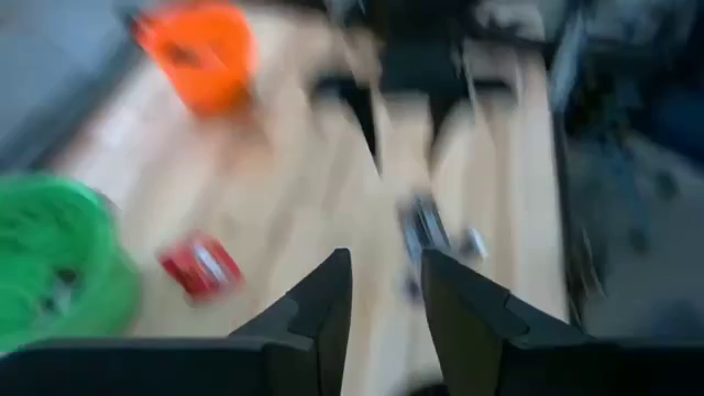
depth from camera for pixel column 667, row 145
about 104.7 cm

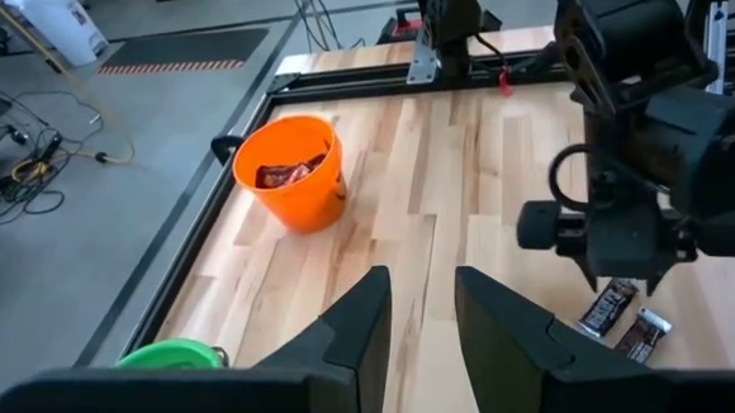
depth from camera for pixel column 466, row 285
about 9.2 cm

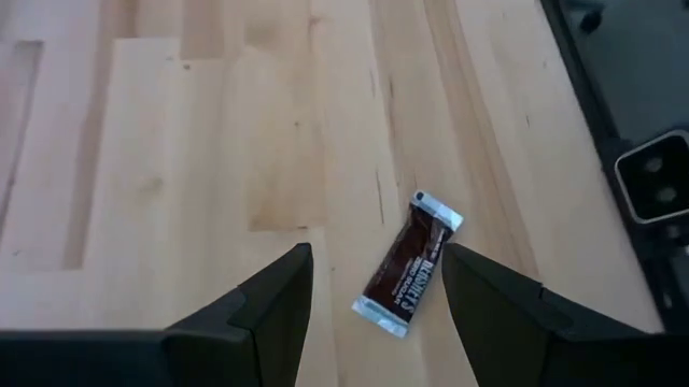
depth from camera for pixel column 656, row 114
about 24.2 cm

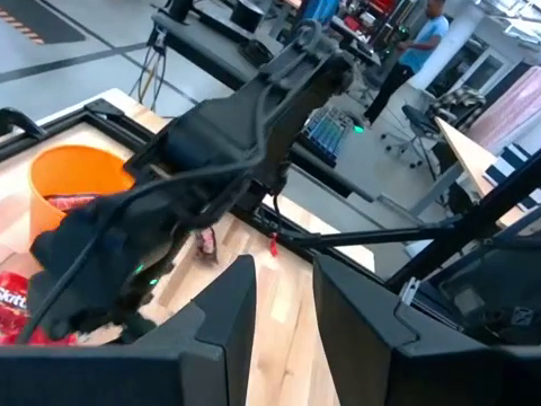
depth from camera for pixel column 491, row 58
about 487.1 cm

